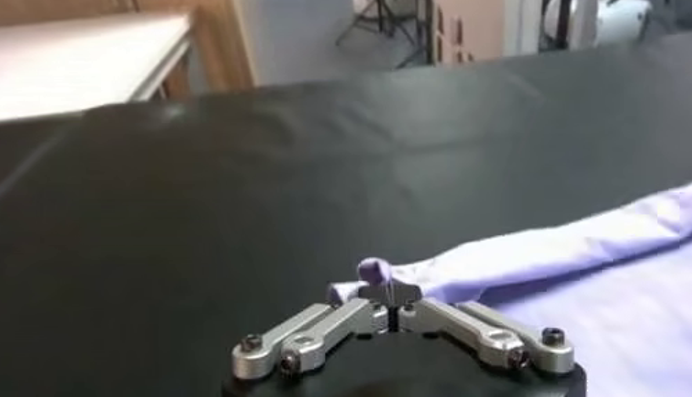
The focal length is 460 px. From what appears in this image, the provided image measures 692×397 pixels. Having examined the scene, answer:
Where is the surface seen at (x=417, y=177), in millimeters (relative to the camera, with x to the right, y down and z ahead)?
(59, -17, 369)

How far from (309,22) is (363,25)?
1.763 feet

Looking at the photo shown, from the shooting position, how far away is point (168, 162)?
0.438 meters

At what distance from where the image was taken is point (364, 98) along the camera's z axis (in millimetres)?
498

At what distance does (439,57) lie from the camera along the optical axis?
1.879 meters

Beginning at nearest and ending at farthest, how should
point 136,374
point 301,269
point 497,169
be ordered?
1. point 136,374
2. point 301,269
3. point 497,169

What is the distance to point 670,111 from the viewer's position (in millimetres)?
405

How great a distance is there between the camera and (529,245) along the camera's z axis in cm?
26.5

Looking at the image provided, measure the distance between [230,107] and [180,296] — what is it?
28.1cm

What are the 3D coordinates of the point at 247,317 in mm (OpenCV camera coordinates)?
(-59, 71, 277)

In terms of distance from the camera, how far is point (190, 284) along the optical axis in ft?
1.005

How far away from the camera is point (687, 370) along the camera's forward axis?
0.757 ft

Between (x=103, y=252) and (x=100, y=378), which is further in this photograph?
(x=103, y=252)

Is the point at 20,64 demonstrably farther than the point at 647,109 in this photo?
Yes

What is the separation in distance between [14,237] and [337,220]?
259 millimetres

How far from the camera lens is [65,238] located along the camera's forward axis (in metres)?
0.365

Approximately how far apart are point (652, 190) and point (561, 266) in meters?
0.124

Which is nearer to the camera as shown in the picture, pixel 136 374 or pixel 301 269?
pixel 136 374

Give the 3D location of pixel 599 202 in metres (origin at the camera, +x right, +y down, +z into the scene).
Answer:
(0.183, 0.003, 0.317)

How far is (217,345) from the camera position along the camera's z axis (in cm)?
26.5

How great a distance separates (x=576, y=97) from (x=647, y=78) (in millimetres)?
95

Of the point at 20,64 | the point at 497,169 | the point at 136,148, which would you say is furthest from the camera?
the point at 20,64

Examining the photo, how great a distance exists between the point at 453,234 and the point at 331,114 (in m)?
0.222
